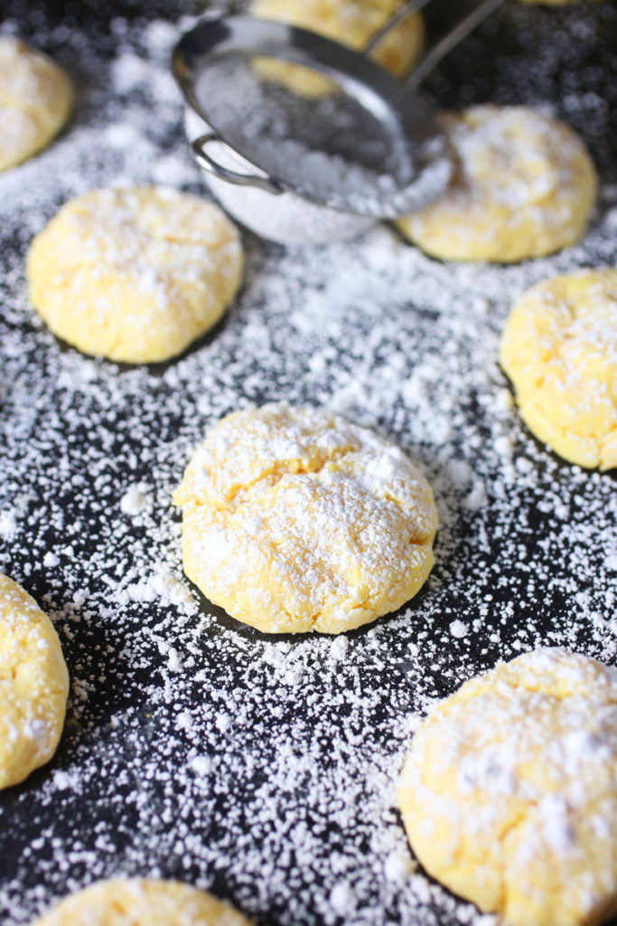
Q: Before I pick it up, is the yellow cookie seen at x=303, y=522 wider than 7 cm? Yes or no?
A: No.
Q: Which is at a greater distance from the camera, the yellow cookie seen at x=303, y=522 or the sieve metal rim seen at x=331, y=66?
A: The sieve metal rim.
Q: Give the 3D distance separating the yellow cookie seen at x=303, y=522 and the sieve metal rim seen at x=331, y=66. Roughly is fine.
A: 13 cm.
